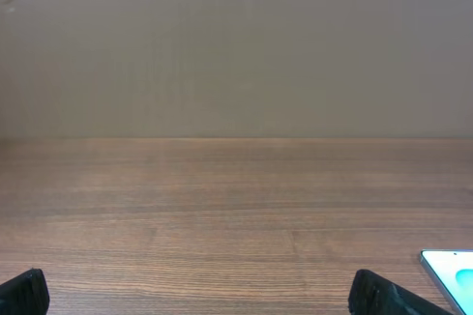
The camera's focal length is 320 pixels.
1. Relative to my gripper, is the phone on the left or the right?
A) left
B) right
B
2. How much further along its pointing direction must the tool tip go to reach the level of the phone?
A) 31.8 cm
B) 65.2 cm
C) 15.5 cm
C
